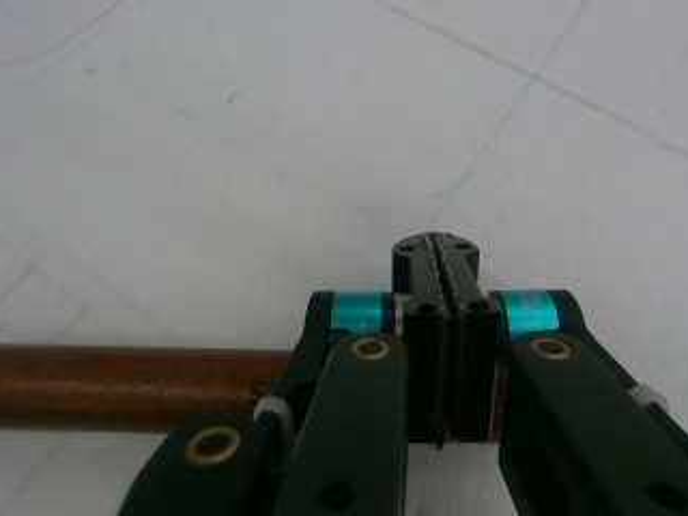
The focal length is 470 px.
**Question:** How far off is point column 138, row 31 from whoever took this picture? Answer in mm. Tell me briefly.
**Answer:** From the lens, point column 138, row 31 is about 159mm away.

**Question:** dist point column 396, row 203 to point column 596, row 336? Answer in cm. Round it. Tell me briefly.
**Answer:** Point column 396, row 203 and point column 596, row 336 sit about 6cm from each other.

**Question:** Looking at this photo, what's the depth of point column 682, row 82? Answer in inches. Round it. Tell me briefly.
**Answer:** Point column 682, row 82 sits 6in from the camera.

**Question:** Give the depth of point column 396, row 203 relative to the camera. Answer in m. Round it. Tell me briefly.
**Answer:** Point column 396, row 203 appears at a camera distance of 0.13m.

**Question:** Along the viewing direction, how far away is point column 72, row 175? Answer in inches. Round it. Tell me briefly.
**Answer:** The z-distance from the camera to point column 72, row 175 is 5in.

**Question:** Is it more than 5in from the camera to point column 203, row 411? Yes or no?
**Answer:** no

